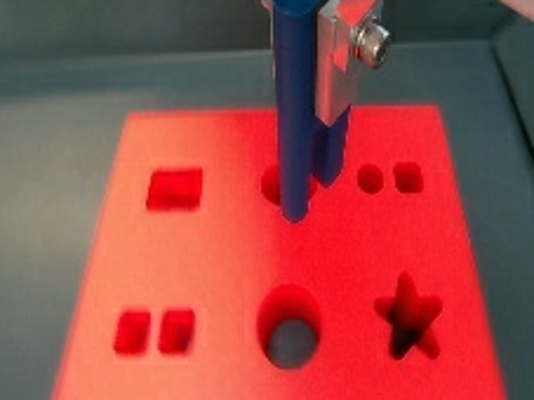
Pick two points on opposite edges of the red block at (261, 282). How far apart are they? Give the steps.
Real span ~ 22.8 cm
Opposite edges: (85, 282), (478, 282)
Apparent span = 478 - 85 = 393 px
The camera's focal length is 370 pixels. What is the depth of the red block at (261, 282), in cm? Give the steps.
Distance = focal length * real span / apparent span = 370 * 22.8 / 393 = 21.5 cm
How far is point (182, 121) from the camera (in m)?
0.265
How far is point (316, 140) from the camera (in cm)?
17.7
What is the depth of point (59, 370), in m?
0.239
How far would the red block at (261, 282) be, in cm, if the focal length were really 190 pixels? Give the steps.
Distance = focal length * real span / apparent span = 190 * 22.8 / 393 = 11.0 cm
